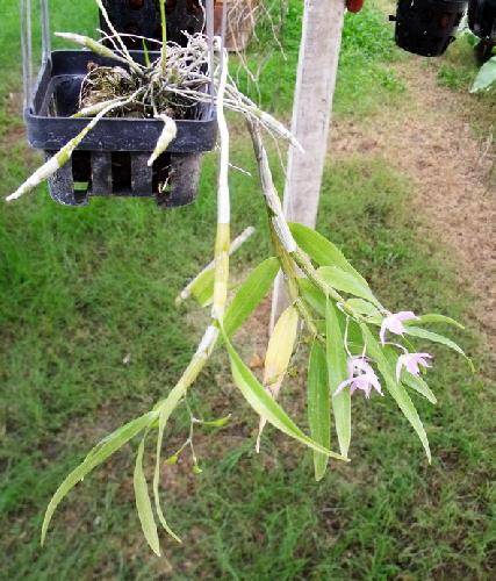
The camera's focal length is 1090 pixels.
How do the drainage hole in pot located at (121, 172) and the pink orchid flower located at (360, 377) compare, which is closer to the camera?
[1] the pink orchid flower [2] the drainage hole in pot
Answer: [1]
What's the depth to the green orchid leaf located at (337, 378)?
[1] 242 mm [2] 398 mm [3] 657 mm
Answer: [3]
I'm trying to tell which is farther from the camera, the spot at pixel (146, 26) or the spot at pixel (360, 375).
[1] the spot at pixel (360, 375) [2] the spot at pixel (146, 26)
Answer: [2]
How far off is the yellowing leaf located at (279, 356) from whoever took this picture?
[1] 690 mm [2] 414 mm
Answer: [1]
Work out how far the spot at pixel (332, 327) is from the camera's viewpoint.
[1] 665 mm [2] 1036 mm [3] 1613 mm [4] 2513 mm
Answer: [1]
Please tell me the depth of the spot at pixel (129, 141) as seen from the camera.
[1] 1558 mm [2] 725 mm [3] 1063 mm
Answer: [2]
